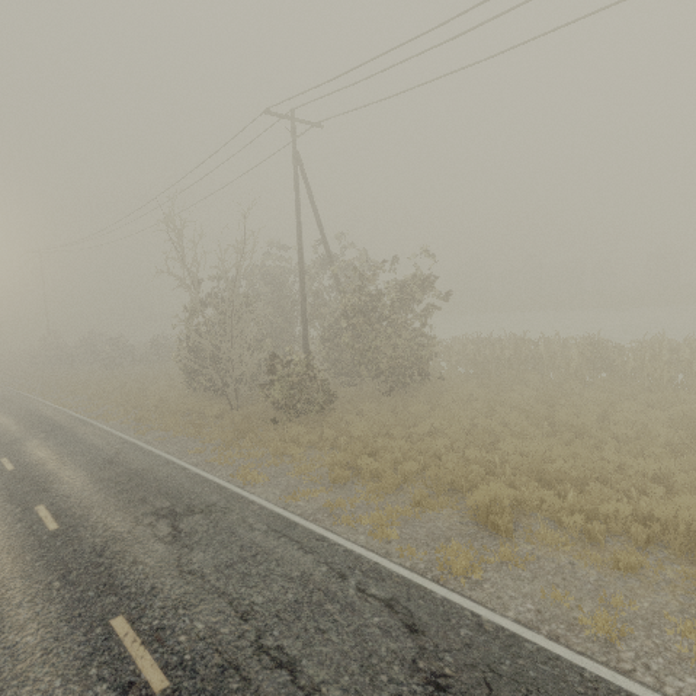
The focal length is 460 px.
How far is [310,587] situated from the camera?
723 centimetres

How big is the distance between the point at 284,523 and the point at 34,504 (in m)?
6.60

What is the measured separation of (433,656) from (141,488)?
8.44m

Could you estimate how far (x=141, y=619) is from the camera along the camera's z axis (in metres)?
6.69

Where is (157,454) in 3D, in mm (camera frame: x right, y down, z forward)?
(-6003, 3305, 14397)

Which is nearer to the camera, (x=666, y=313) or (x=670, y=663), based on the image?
(x=670, y=663)

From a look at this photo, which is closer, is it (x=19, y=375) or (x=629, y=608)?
(x=629, y=608)

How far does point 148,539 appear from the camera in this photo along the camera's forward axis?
8949mm

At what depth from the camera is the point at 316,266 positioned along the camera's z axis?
2321 cm

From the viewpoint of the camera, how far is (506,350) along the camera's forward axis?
2095 centimetres

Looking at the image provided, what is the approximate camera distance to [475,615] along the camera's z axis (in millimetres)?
6516

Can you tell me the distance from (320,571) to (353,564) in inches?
22.3

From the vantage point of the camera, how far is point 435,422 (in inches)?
566

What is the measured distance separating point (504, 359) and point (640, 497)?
1149 cm

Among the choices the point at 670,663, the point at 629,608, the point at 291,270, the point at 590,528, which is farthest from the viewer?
the point at 291,270

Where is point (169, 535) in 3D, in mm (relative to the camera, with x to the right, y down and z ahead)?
(-3513, 3642, 9067)

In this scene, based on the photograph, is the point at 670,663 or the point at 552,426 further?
the point at 552,426

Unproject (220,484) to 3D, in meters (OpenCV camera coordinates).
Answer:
(-3.22, 3.38, 11.58)

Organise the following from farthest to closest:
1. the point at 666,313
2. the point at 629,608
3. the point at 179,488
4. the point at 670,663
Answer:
the point at 666,313 > the point at 179,488 > the point at 629,608 > the point at 670,663

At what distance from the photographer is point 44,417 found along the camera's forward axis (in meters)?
21.0

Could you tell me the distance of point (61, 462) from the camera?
1407 cm
